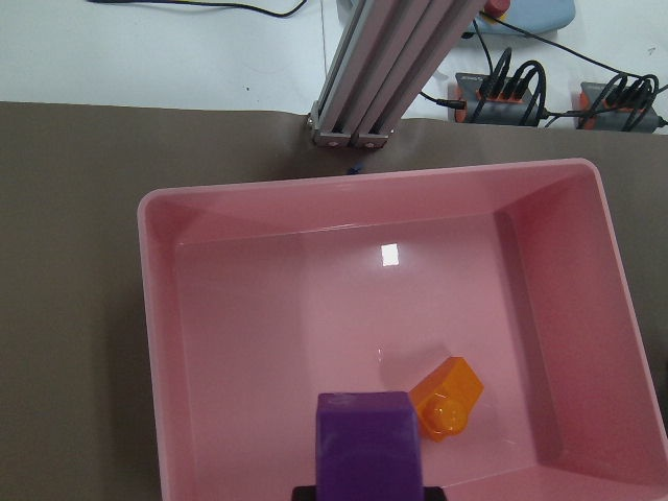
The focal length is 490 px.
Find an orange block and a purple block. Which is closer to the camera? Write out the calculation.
Orange block: pixel (444, 399), depth ~ 36.5 cm
Purple block: pixel (367, 440), depth ~ 14.2 cm
Comparison: 14.2 < 36.5
Answer: purple block
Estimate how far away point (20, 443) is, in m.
0.332
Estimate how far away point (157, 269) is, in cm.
29.8
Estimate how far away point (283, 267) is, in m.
0.396
